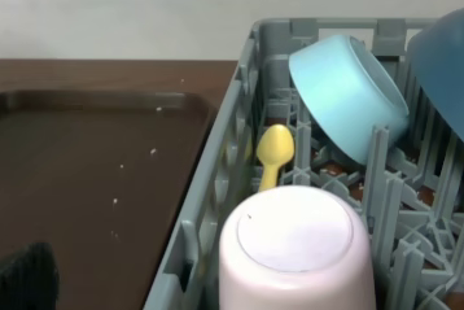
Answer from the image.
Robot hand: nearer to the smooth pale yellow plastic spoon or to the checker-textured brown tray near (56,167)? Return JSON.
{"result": "smooth pale yellow plastic spoon"}
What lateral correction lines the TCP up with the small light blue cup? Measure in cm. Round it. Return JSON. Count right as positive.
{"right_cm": 7}
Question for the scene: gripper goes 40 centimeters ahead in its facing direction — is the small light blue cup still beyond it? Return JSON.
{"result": false}
